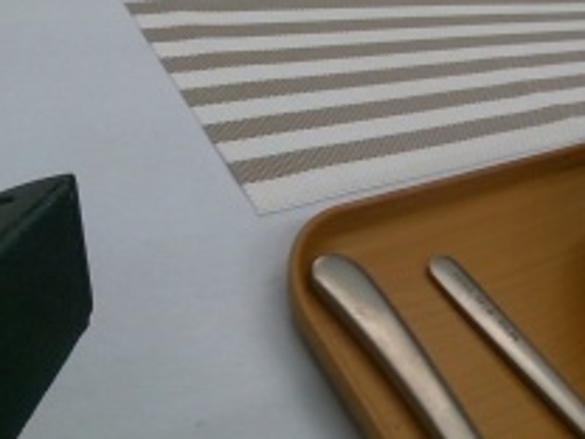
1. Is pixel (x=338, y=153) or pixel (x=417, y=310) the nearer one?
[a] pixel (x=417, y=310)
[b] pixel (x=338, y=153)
a
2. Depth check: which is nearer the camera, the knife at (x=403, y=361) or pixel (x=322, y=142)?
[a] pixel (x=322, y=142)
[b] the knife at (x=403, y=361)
b
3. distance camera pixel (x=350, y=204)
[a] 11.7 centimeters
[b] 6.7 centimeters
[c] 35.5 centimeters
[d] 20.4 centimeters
d
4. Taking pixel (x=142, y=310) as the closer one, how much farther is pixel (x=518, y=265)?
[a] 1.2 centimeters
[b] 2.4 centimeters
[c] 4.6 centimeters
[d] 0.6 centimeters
c
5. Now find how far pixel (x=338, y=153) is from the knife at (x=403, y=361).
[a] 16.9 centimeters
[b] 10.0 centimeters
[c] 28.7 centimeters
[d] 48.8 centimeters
b
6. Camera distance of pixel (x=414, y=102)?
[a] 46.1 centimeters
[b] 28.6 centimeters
b
